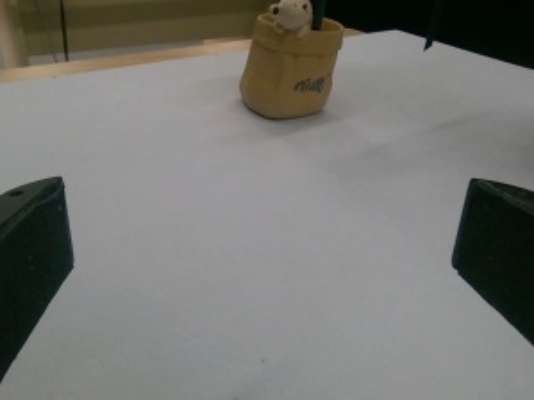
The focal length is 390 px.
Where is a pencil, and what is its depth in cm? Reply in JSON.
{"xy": [320, 8], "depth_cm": 30.0}
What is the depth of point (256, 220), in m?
0.233
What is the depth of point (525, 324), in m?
0.077
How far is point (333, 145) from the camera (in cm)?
31.9
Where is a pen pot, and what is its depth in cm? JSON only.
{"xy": [286, 83], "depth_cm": 32.7}
